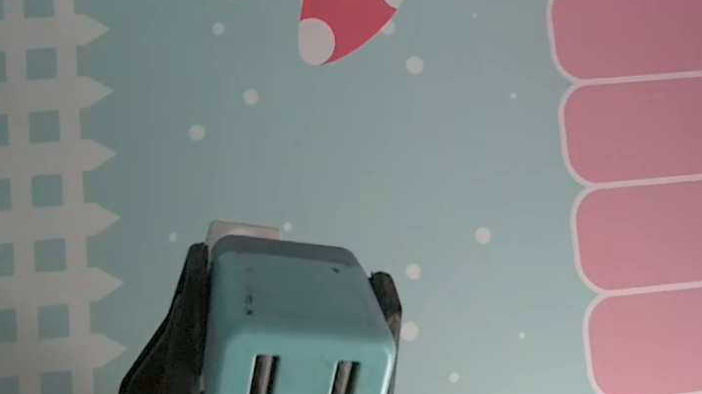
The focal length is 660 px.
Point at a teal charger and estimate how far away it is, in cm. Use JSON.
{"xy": [300, 351], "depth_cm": 14.4}
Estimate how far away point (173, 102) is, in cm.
67.7
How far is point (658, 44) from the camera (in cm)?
71.3
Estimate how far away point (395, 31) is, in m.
0.70
